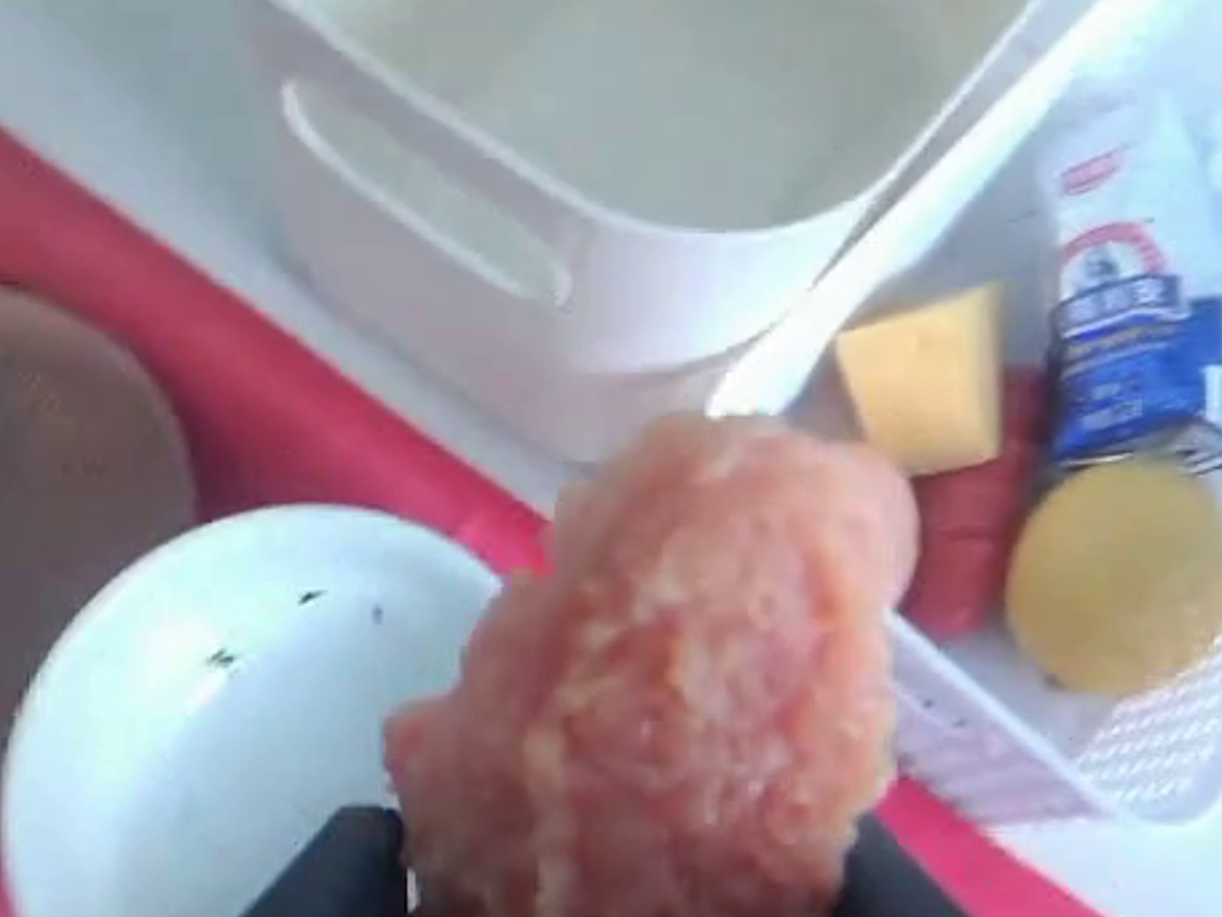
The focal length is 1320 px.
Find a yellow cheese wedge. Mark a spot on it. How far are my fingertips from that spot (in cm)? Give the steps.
Where the fingertips would meet: pixel (608, 906), depth: about 12.0 cm
Yellow cheese wedge: pixel (923, 371), depth: about 36.1 cm
Ahead = object depth - fingertip depth = 36.1 - 12.0 = 24.1 cm
Right of the fingertips: about 8.9 cm
Down from the fingertips: about -7.8 cm
Straight-line distance = sqrt(ahead^2 + right^2 + down^2) = sqrt(24.1^2 + 8.9^2 + (-7.8)^2) = 26.8 cm
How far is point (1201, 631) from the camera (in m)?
0.348
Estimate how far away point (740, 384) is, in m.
0.322
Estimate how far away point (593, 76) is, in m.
0.445
